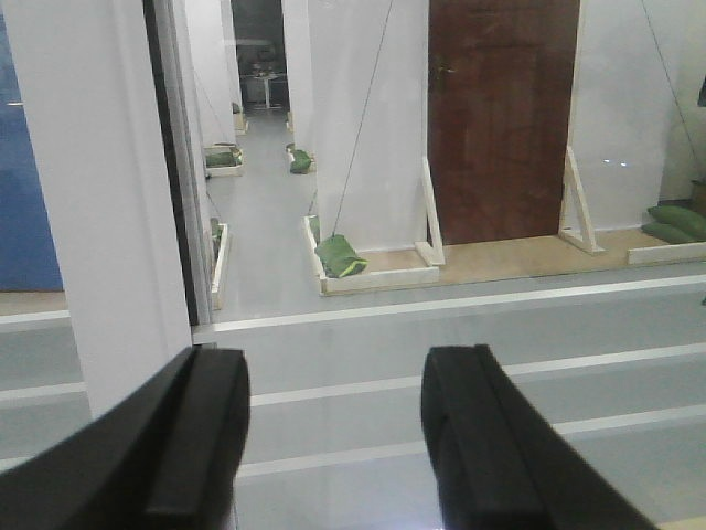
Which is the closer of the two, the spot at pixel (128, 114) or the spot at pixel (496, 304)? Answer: The spot at pixel (128, 114) is nearer.
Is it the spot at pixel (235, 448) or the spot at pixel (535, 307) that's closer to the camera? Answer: I'd say the spot at pixel (235, 448).
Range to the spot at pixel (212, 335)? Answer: 41.0 centimeters or so.
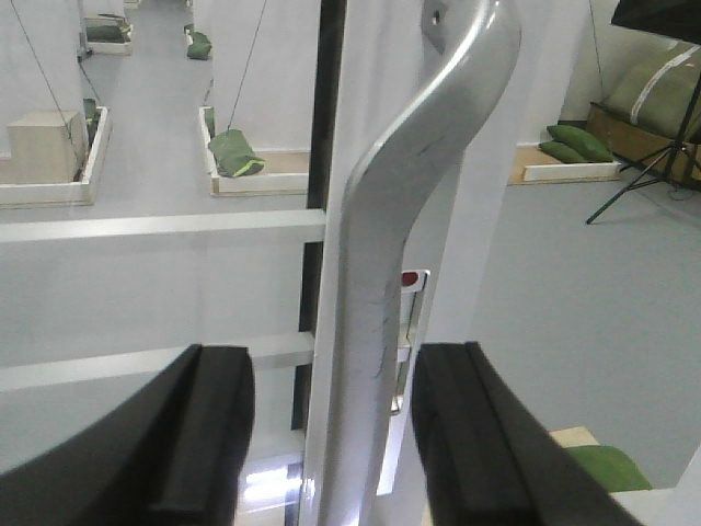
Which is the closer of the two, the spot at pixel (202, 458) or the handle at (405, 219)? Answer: The spot at pixel (202, 458) is nearer.
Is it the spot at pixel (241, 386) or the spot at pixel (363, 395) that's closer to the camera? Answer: I'd say the spot at pixel (241, 386).
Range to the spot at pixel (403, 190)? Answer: 22.3 centimeters or so.
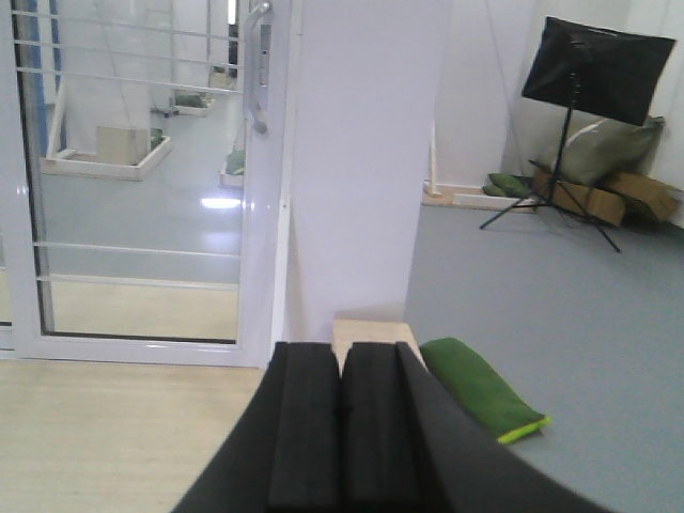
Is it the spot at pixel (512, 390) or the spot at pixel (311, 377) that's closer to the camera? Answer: I'd say the spot at pixel (311, 377).
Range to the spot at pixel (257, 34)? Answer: 135.7 centimeters or so.
